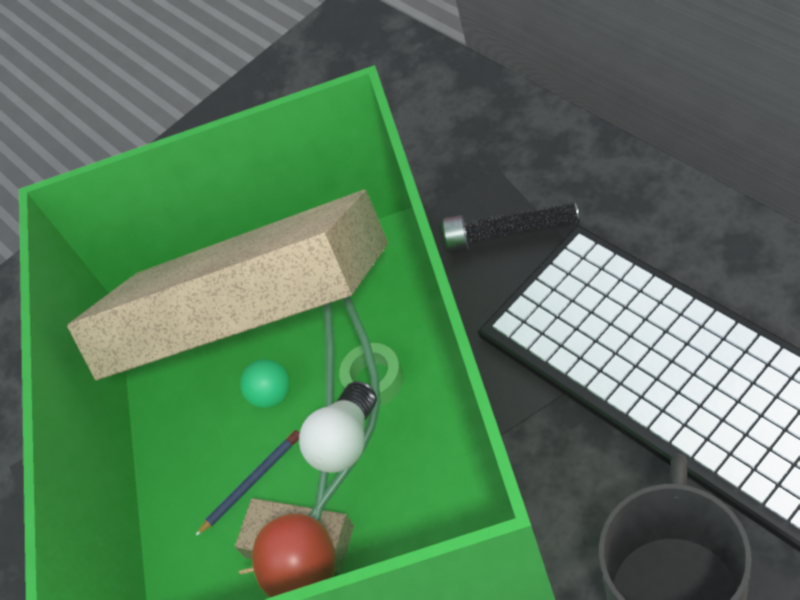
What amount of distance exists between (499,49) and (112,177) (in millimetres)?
640

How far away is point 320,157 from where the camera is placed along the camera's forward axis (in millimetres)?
863

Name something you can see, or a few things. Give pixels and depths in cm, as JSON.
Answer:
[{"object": "bulb", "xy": [338, 429], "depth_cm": 70.0}]

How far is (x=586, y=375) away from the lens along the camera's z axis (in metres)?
0.786

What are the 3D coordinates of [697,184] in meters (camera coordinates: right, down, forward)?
(0.255, -0.099, 0.885)

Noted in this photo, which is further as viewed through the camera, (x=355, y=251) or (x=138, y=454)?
(x=138, y=454)

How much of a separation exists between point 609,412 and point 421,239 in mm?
244

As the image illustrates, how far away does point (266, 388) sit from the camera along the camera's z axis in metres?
0.824

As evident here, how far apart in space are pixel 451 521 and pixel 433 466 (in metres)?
0.047

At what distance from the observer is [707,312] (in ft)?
2.602

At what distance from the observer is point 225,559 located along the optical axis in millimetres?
786

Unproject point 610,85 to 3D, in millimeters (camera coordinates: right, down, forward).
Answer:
(241, -246, 1182)

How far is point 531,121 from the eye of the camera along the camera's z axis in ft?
3.177

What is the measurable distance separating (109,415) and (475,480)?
301 millimetres

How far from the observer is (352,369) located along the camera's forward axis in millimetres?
840

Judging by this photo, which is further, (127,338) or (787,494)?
(127,338)

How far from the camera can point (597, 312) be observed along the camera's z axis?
81.5 centimetres

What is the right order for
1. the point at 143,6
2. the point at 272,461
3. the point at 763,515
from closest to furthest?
the point at 763,515 < the point at 272,461 < the point at 143,6
